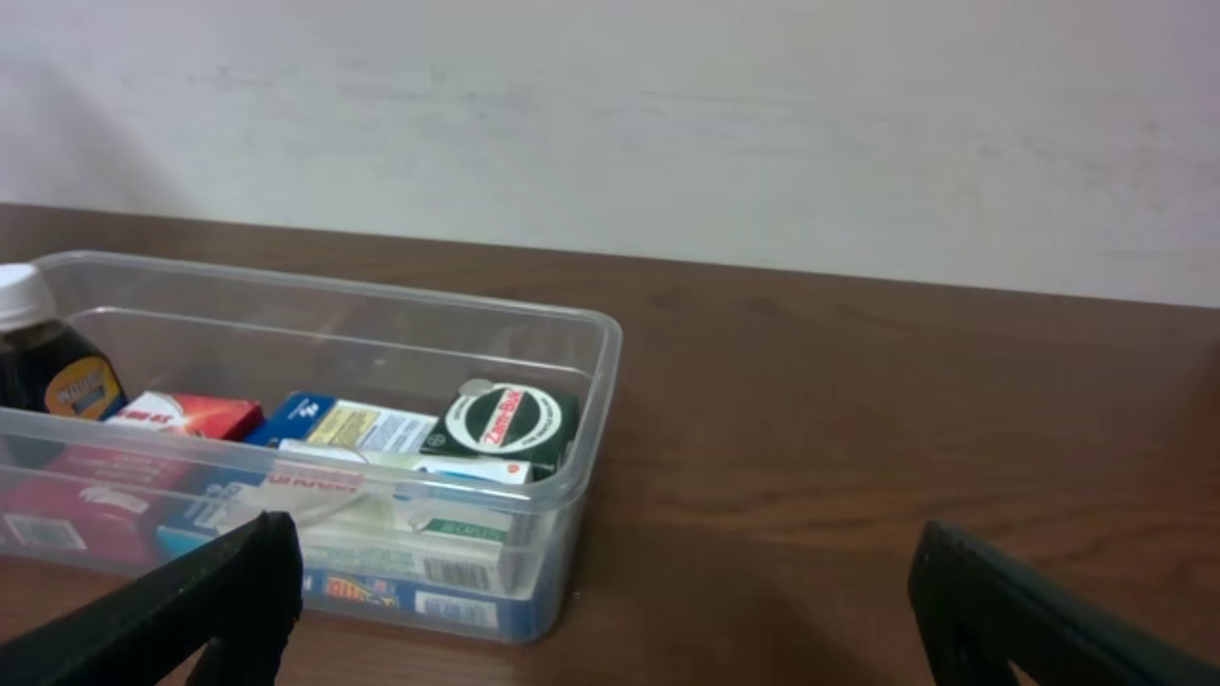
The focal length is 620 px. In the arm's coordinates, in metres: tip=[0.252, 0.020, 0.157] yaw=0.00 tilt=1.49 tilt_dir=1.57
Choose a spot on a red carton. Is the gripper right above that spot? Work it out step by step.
Red carton: pixel (69, 513)
Spot straight below the gripper: below the picture
Error right in the picture ≈ -0.231 m
Error up in the picture ≈ 0.127 m
Picture right, in the arm's axes = (cos(yaw), sin(yaw)) = (cos(0.00), sin(0.00)) = (1.000, 0.000)
Picture up, in the arm's axes = (-sin(yaw), cos(yaw)) = (0.000, 1.000)
Move = error right × picture right + error up × picture up = -0.231 × (1.000, 0.000) + 0.127 × (0.000, 1.000) = (-0.231, 0.127) m
New position = tip + move = (0.252, 0.020) + (-0.231, 0.127) = (0.021, 0.147) m
Distance to move = √((-0.231)² + 0.127²) = 0.264 m
Lined up (within 0.02 m)? 0.264 ≥ 0.02, so no
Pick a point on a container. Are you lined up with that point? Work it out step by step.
Container: pixel (204, 330)
Spot straight below the gripper: below the picture
Error right in the picture ≈ -0.230 m
Error up in the picture ≈ 0.243 m
Picture right, in the arm's axes = (cos(yaw), sin(yaw)) = (cos(0.00), sin(0.00)) = (1.000, 0.000)
Picture up, in the arm's axes = (-sin(yaw), cos(yaw)) = (0.000, 1.000)
Move = error right × picture right + error up × picture up = -0.230 × (1.000, 0.000) + 0.243 × (0.000, 1.000) = (-0.230, 0.243) m
New position = tip + move = (0.252, 0.020) + (-0.230, 0.243) = (0.022, 0.263) m
Distance to move = √((-0.230)² + 0.243²) = 0.335 m
Lined up (within 0.02 m)? 0.335 ≥ 0.02, so no
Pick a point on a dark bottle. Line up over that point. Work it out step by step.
Dark bottle: pixel (58, 374)
Spot straight below the gripper: below the picture
Error right in the picture ≈ -0.260 m
Error up in the picture ≈ 0.178 m
Picture right, in the arm's axes = (cos(yaw), sin(yaw)) = (cos(0.00), sin(0.00)) = (1.000, 0.000)
Picture up, in the arm's axes = (-sin(yaw), cos(yaw)) = (0.000, 1.000)
Move = error right × picture right + error up × picture up = -0.260 × (1.000, 0.000) + 0.178 × (0.000, 1.000) = (-0.260, 0.178) m
New position = tip + move = (0.252, 0.020) + (-0.260, 0.178) = (-0.008, 0.198) m
Distance to move = √((-0.260)² + 0.178²) = 0.315 m
Lined up to begin with (within 0.02 m)? 0.315 ≥ 0.02, so no
